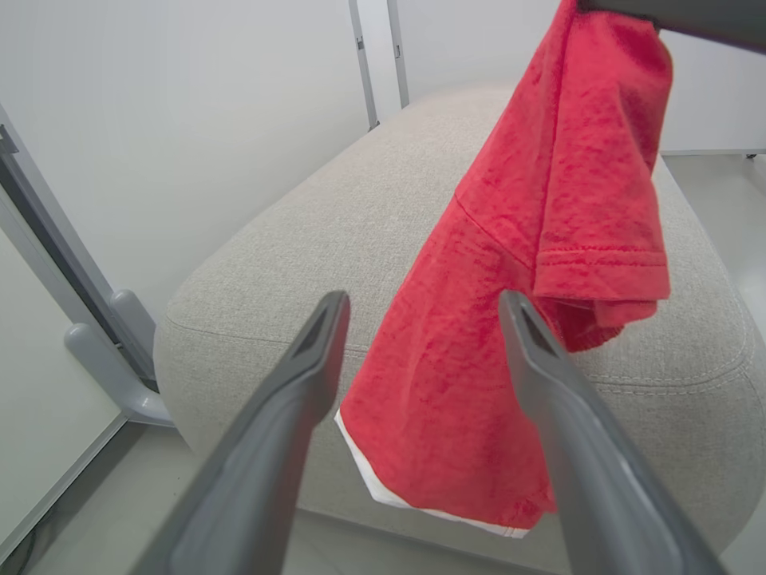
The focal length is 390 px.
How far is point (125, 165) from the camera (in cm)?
58.7
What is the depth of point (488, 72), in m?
1.206
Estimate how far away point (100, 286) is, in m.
0.562
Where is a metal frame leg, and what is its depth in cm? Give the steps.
Pixel: (116, 366)
Opposite edges: (70, 327), (160, 425)
Size in pixels = sqrt((160 - 70)^2 + (425 - 327)^2) = 133 px
Physical size: about 19.6 cm
Depth = focal length * physical size / size in pixels = 390 * 19.6 / 133 = 57.5 cm
